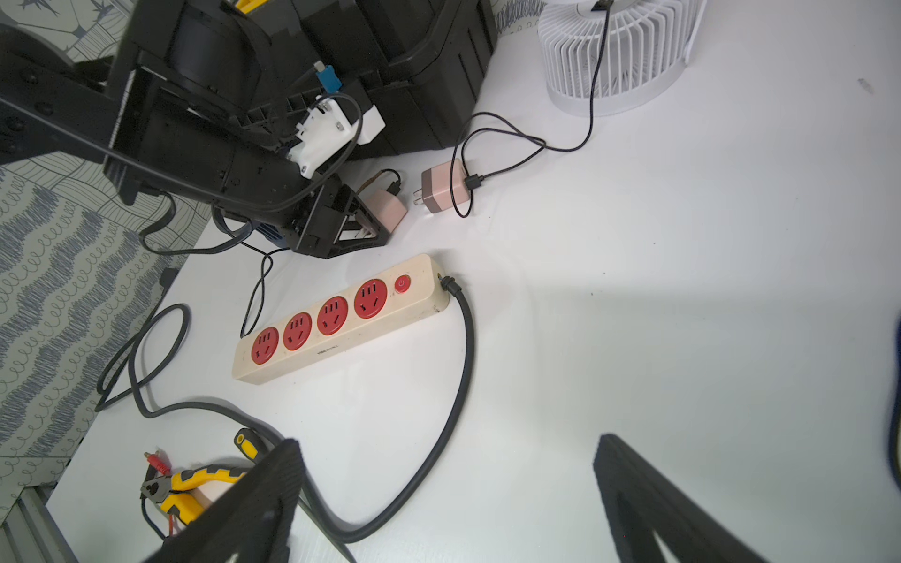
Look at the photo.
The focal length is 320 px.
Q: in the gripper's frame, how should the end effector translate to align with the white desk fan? Shift it 14.5 cm right and 12.6 cm up.
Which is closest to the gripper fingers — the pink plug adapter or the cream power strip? The cream power strip.
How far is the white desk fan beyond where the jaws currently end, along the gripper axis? 25.8 cm ahead.
